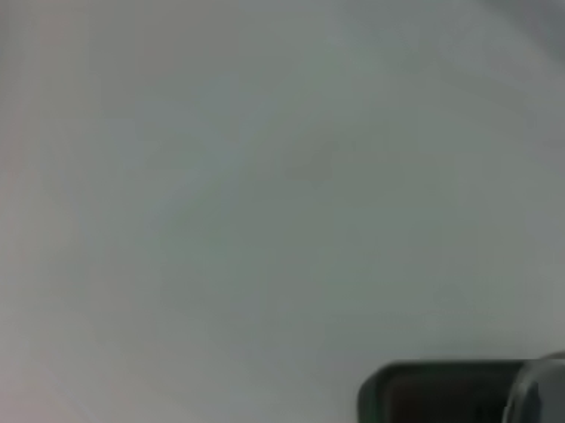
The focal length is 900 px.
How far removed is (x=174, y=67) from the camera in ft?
0.956

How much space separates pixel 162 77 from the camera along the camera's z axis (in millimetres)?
289

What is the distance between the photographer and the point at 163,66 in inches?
11.44

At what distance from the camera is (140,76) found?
287mm

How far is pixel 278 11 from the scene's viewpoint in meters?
0.313
